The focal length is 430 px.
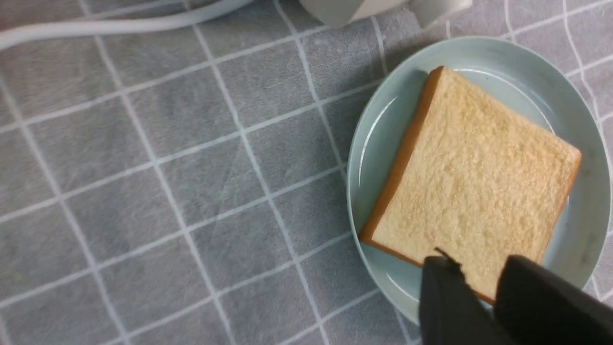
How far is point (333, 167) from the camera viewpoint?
0.790 ft

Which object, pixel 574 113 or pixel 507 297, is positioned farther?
pixel 574 113

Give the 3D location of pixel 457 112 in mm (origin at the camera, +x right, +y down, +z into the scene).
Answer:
(84, -37, 246)

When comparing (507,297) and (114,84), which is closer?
(507,297)

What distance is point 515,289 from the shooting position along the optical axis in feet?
0.337

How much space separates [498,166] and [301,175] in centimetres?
11.6

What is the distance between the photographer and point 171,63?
0.217m

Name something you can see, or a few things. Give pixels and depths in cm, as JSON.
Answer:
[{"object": "slice", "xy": [474, 178], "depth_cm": 24.6}]

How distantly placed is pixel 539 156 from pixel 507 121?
0.100 feet

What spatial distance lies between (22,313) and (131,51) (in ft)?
0.435

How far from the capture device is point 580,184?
0.936ft

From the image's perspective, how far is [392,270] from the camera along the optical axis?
252 millimetres

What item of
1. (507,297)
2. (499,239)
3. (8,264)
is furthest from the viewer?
(499,239)

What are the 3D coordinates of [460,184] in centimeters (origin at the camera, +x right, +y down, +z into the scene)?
(8.5, 0.4, 24.4)

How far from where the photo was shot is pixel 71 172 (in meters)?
0.203

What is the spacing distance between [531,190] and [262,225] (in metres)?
0.161

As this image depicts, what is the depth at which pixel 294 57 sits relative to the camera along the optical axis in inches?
9.29

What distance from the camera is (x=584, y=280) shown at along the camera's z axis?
0.888 feet
